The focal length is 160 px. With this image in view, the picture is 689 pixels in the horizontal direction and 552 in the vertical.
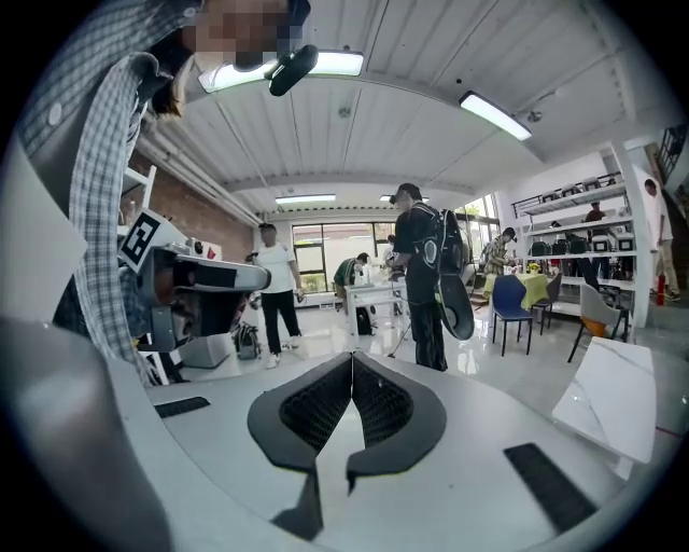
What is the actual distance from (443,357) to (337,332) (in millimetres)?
1737

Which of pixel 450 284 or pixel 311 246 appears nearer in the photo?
pixel 450 284

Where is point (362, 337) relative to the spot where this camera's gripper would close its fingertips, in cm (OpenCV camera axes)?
(15.8, 86.6, 222.3)

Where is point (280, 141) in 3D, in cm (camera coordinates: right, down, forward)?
(-98.1, -183.8, 175.5)

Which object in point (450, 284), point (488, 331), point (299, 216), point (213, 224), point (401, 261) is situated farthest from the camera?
point (299, 216)

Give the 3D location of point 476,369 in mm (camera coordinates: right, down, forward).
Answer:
(1162, 873, 1183)

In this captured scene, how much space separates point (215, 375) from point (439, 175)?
473.4cm

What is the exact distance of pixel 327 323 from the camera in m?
3.096

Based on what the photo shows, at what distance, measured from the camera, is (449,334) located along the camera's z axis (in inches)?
79.65

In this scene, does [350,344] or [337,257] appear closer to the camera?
[350,344]

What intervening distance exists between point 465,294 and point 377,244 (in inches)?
156.56

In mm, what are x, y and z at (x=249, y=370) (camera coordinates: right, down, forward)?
(-1156, 1059, 1505)

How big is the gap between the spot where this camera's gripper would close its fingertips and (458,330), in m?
1.146

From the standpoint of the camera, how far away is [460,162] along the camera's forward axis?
2283 mm

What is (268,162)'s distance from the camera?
2137mm

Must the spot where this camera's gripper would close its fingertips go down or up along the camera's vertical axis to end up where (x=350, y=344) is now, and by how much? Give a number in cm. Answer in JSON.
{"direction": "down", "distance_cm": 88.4}

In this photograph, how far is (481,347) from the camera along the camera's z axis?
1.506m

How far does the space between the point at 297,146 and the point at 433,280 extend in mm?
2471

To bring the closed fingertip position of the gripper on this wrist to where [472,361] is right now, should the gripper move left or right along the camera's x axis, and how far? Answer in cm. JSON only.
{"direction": "right", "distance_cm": 121.6}

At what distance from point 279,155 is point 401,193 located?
208.3cm

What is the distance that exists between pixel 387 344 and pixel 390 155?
288.5 cm

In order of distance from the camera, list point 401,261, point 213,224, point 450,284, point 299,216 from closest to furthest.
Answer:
point 450,284
point 401,261
point 213,224
point 299,216

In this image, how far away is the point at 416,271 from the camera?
1098mm

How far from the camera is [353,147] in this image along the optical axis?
2064mm

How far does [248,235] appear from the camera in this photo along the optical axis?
12.964ft

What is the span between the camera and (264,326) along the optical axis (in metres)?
3.110

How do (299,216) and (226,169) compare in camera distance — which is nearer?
(226,169)
